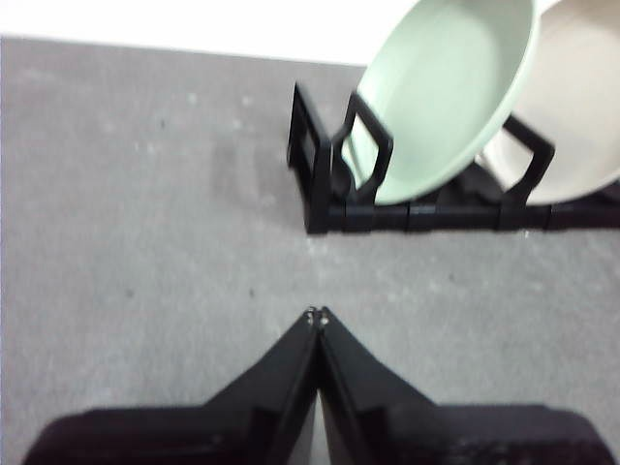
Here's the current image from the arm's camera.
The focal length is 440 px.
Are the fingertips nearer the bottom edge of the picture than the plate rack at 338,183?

Yes.

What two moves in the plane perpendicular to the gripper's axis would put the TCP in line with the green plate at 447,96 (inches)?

Move 4.1 inches right and 2.0 inches up.

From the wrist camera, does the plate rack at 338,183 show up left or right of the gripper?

Looks like right.

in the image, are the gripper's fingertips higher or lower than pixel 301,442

The gripper's fingertips are higher in the image.

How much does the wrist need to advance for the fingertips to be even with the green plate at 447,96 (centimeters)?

Close to 25.4 centimeters.

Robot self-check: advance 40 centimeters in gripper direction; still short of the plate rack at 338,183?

no

